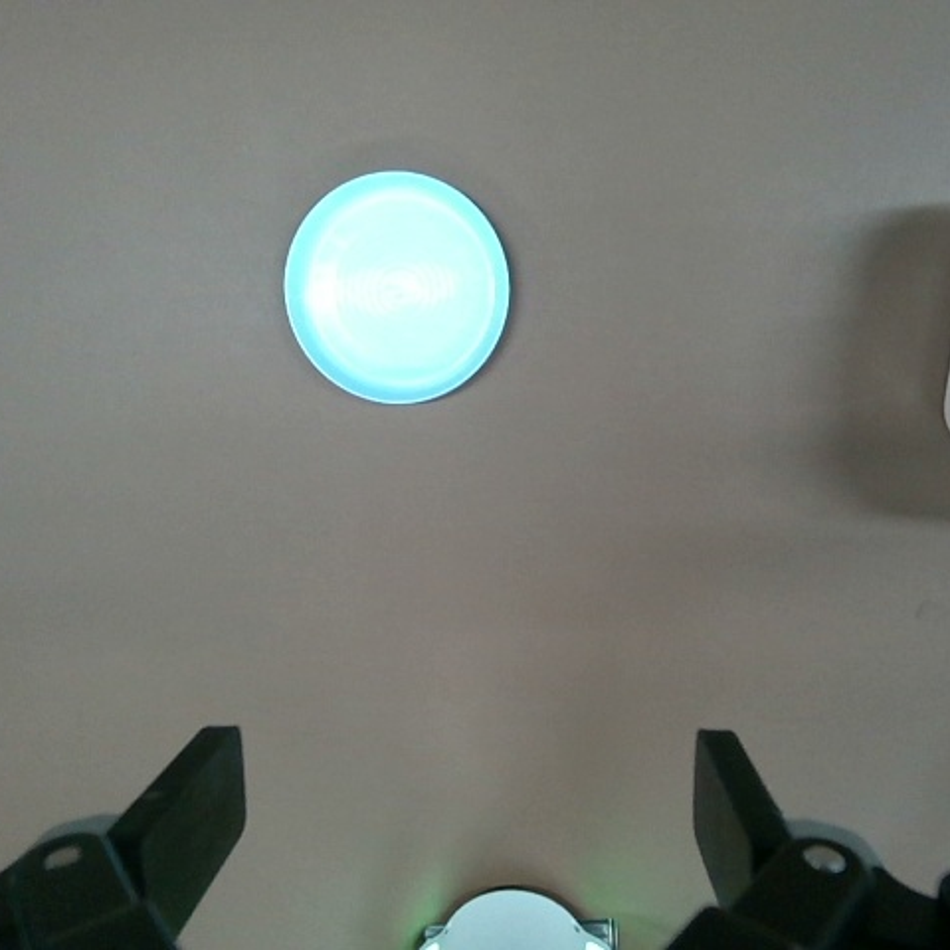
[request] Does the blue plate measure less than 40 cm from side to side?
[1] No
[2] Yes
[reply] 2
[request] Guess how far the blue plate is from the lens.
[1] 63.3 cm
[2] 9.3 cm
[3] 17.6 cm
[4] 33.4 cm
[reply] 1
